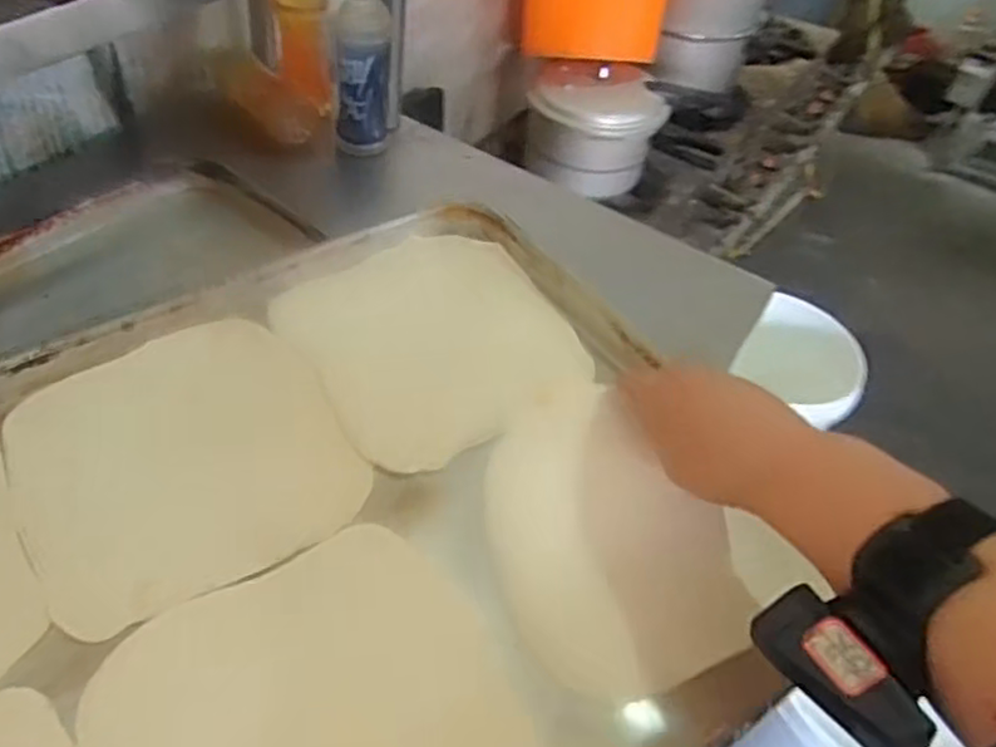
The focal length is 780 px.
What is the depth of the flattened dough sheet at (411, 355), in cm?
54.9
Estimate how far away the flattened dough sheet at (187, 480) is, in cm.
47.5
